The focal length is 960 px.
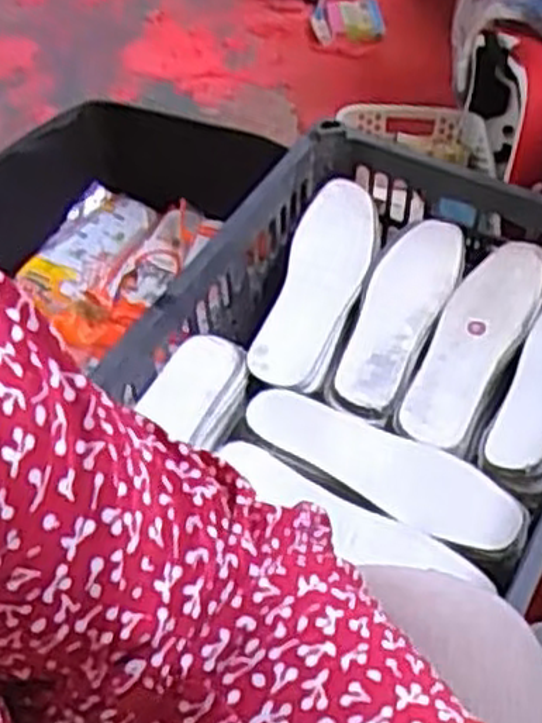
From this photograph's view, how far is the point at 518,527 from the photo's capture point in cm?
68.6

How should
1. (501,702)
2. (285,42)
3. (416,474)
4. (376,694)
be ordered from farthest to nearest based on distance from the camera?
(285,42) → (416,474) → (501,702) → (376,694)

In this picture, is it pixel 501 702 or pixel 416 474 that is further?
pixel 416 474

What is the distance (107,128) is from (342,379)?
464 millimetres

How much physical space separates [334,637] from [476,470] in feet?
1.446

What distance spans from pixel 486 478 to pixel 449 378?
0.348 ft

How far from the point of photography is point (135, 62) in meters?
1.543

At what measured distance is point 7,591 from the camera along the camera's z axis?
262 mm

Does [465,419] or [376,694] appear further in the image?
[465,419]

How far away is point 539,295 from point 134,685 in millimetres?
639

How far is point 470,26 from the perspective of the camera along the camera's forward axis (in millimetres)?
1290

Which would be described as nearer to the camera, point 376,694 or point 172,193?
point 376,694

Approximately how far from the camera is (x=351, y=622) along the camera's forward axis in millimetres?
314

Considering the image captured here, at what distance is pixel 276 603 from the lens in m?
0.314

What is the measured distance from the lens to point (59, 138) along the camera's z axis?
1096mm

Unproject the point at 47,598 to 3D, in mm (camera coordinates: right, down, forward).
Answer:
(-61, 65, 269)

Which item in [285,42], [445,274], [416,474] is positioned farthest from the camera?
[285,42]

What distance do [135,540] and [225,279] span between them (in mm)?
574

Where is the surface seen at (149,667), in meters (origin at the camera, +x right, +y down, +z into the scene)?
(-0.036, 0.093, 0.296)

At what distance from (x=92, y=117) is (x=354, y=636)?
34.34 inches

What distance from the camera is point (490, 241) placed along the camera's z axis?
0.892 m

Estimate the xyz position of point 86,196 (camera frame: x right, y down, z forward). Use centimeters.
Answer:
(-22.3, -20.1, 119.0)

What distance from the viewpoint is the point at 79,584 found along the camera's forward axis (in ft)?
0.892
